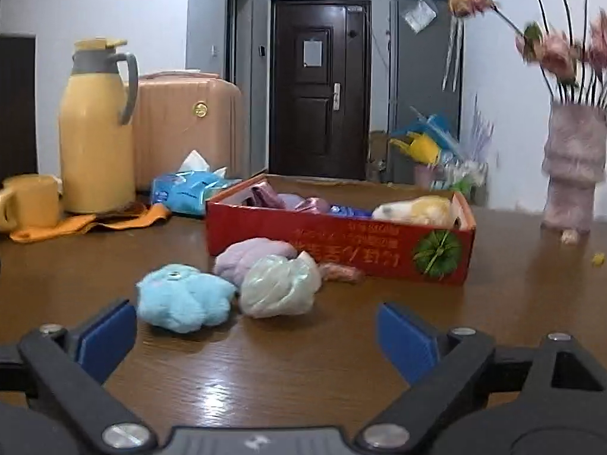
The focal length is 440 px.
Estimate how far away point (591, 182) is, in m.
0.633
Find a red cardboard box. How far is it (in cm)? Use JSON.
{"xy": [341, 246], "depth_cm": 50.2}
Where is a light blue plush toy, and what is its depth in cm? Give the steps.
Position in the image: (186, 300)
Endpoints: (137, 283), (229, 317)
Apparent span = √((229 - 137)² + (317 - 283)²) = 98 px
Actual span ≈ 8.9 cm
Distance = focal length × actual span / apparent span = 440 × 8.9 / 98 = 40.0 cm
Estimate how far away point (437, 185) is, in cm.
245.9
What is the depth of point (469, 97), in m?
2.688
